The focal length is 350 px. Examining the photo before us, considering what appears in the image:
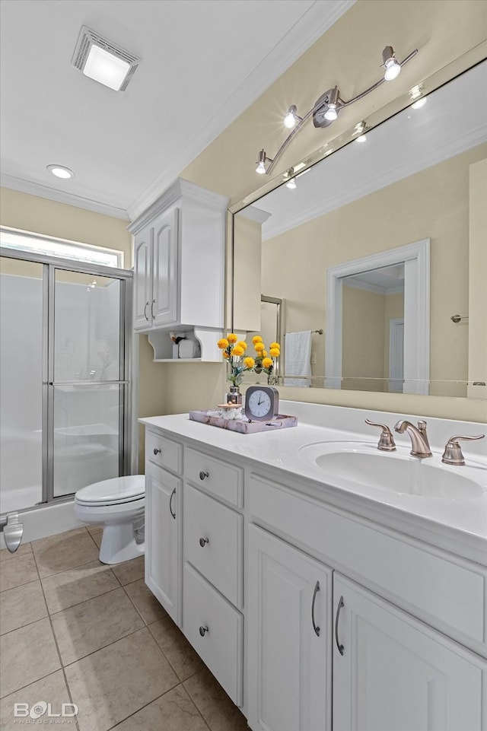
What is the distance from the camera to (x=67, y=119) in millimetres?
2139

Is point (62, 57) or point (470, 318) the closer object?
point (470, 318)

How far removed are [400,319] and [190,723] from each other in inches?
59.6

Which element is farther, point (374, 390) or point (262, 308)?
point (262, 308)

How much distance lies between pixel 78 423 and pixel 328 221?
7.28 feet

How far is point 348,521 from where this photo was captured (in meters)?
0.75

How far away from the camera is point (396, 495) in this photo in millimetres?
704

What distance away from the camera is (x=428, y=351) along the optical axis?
113 cm

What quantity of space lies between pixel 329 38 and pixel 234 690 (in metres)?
2.42

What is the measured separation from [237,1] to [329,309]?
1326 millimetres

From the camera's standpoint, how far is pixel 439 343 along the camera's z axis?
1105 millimetres

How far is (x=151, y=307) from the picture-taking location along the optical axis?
217 cm

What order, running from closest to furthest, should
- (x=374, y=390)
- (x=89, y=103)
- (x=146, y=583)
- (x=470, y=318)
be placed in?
(x=470, y=318) < (x=374, y=390) < (x=146, y=583) < (x=89, y=103)

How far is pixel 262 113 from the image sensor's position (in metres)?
1.81

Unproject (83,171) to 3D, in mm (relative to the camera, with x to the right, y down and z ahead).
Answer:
(-1218, -1476, 2652)

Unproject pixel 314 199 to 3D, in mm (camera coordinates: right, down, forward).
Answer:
(304, -709, 1491)

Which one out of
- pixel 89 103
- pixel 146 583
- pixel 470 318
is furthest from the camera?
pixel 89 103

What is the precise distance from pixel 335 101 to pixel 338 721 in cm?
189

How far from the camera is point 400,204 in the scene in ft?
3.92

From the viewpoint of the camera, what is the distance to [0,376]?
2.37m

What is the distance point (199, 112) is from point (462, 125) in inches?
62.0

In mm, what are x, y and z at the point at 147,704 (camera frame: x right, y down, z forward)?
(-333, 1175, 1208)
